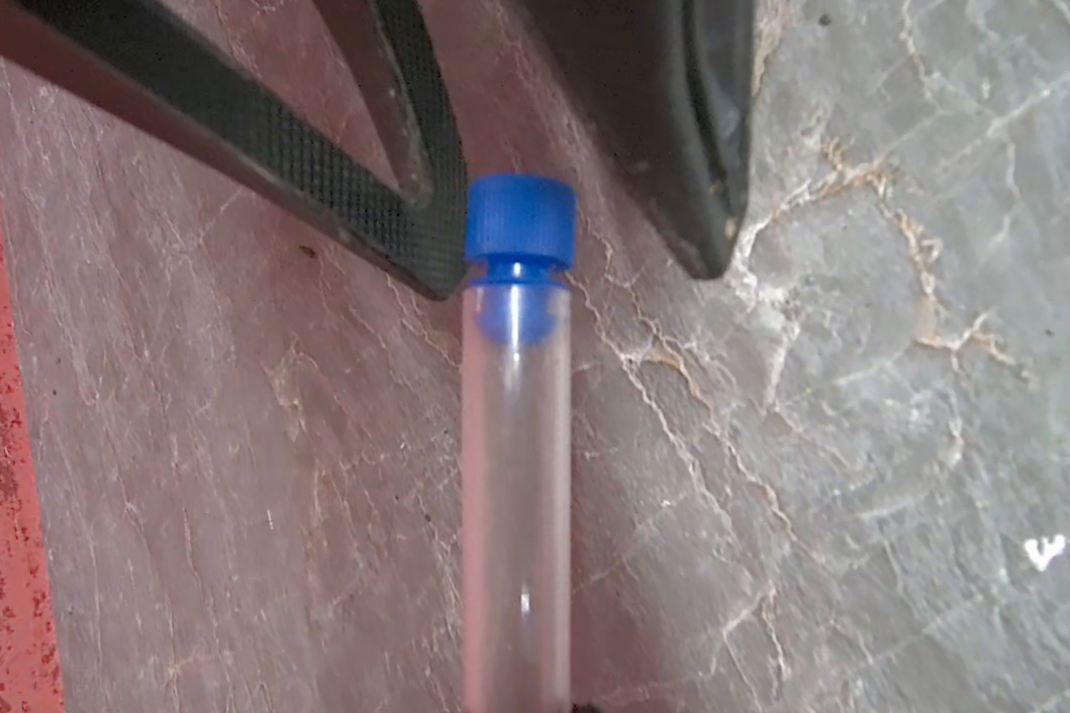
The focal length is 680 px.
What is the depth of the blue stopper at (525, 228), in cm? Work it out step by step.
True size ~ 1.5 cm
Edges: (467, 225), (575, 231)
Size in pixels = sqrt((575 - 467)**2 + (231 - 225)**2) = 108 px
Distance = focal length * true size / size in pixels = 680 * 1.5 / 108 = 9.4 cm
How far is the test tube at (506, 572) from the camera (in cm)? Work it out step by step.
True size ~ 1.4 cm
Edges: (463, 572), (568, 572)
Size in pixels = 568 - 463 = 105 px
Distance = focal length * true size / size in pixels = 680 * 1.4 / 105 = 9.1 cm
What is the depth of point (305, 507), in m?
0.226
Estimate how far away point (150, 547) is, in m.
0.293
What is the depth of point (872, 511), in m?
0.122
